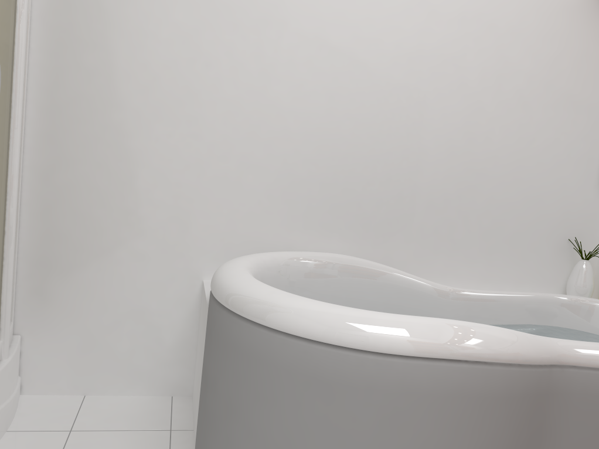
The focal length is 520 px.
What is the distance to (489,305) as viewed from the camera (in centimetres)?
209

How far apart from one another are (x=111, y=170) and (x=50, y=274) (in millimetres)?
454

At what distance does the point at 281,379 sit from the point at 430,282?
1.00 meters

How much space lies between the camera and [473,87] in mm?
2232

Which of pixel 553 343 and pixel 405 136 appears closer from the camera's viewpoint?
pixel 553 343

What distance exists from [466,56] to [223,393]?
5.54ft

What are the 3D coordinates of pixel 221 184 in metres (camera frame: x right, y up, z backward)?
(-0.31, 0.16, -2.05)

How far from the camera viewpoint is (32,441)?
1689mm

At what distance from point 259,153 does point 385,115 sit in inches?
21.7

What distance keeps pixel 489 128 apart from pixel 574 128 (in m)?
0.43

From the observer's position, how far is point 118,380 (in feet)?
6.75

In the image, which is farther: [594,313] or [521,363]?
[594,313]

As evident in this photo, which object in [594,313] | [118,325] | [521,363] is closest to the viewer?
[521,363]

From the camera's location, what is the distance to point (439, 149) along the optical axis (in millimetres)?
2234

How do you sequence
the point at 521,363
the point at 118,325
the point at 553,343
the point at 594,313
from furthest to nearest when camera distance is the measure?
the point at 594,313 → the point at 118,325 → the point at 553,343 → the point at 521,363

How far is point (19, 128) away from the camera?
1.65 metres

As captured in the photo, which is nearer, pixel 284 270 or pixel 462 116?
pixel 284 270

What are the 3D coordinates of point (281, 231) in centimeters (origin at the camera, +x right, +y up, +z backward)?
(-8, -3, -213)

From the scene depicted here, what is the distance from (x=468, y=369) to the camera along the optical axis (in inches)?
47.3

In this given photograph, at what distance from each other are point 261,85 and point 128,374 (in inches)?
49.6

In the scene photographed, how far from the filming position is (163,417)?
6.36 ft

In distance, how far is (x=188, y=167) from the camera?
2013 millimetres

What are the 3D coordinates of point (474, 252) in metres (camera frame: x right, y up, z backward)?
(0.79, -0.12, -2.33)
